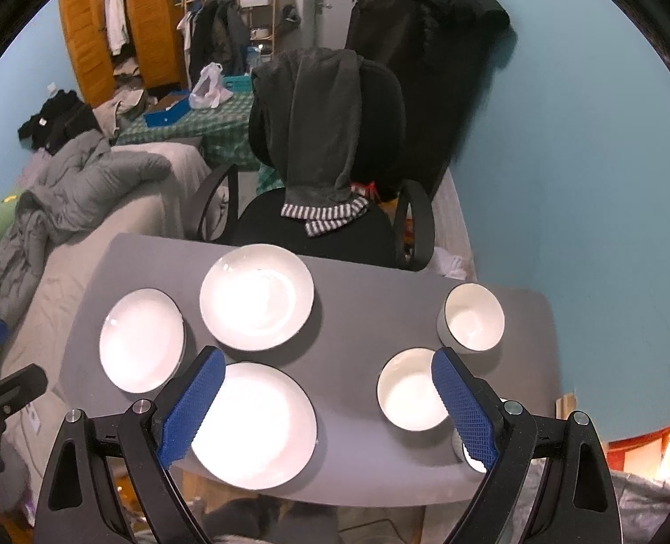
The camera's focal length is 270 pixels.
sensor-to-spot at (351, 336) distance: 39.8 cm
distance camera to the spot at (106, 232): 73.8 cm
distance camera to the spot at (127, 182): 75.3 cm
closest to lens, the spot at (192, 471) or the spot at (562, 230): The spot at (192, 471)
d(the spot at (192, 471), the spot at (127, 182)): 96.6 cm
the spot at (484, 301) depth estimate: 39.6 cm
